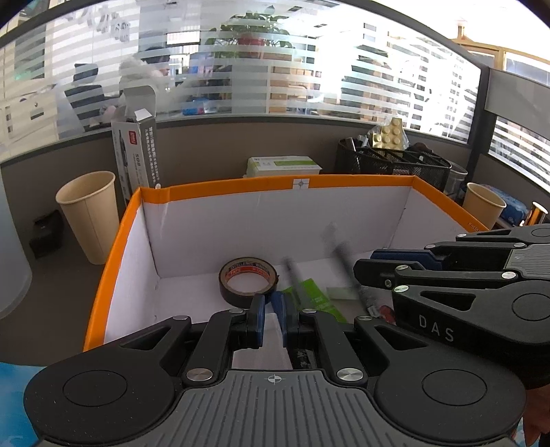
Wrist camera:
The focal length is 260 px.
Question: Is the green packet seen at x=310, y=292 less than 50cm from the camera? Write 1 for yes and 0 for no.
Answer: 1

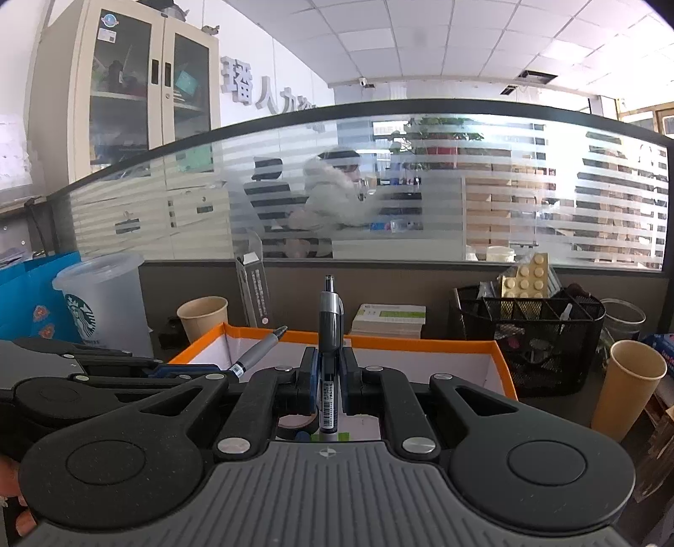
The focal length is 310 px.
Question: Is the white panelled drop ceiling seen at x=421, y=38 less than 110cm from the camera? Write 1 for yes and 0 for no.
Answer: 0

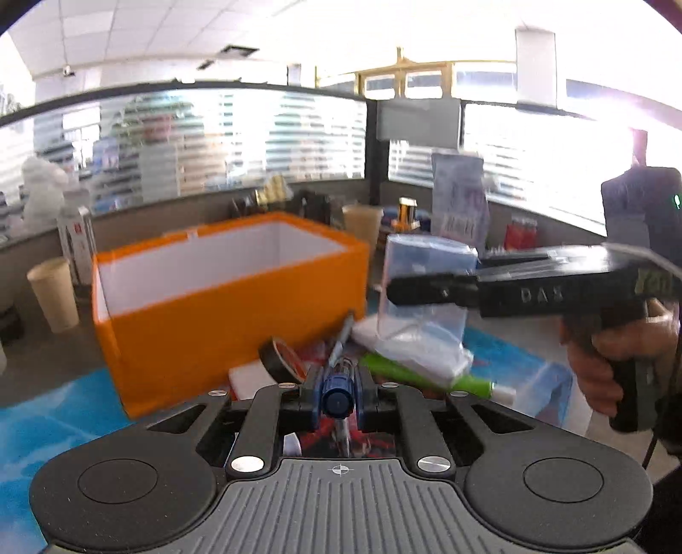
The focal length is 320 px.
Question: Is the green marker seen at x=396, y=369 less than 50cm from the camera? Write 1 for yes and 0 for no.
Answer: 1

